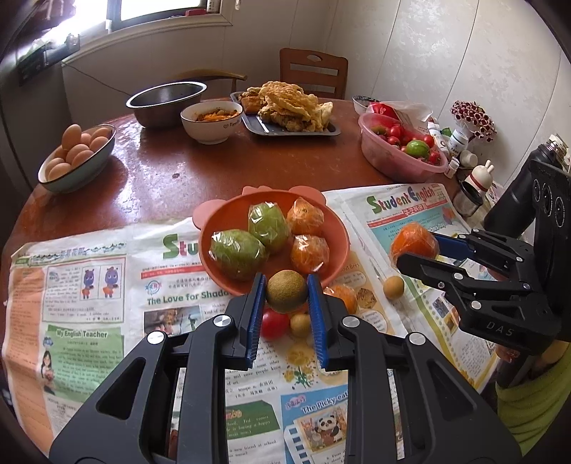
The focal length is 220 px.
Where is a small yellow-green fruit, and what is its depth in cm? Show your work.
Location: (286, 290)
Edge pixels: (269, 305), (302, 277)
Size in the image = √((302 - 269)² + (305 - 277)²) = 43 px
True size ≈ 2.3 cm
Distance = focal length × true size / size in the image = 220 × 2.3 / 43 = 11.8 cm
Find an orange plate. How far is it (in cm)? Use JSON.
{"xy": [231, 215], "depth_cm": 23.8}
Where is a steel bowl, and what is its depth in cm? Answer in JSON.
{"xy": [157, 107], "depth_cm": 31.4}
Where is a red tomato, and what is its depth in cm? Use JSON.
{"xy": [274, 323], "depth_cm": 16.7}
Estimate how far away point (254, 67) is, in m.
0.97
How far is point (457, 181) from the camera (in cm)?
45.3
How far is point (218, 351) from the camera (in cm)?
6.4
